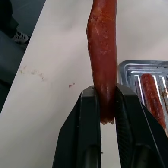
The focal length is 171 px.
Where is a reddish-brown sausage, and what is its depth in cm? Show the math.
Location: (103, 46)
Endpoints: (87, 48), (116, 48)
Span in pixels = 116 - 87 = 29 px
Actual span ≈ 1.6 cm
Depth = focal length × actual span / span in pixels = 171 × 1.6 / 29 = 9.4 cm
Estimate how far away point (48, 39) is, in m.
0.261
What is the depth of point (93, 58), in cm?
9.1
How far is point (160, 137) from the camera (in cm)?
6.1
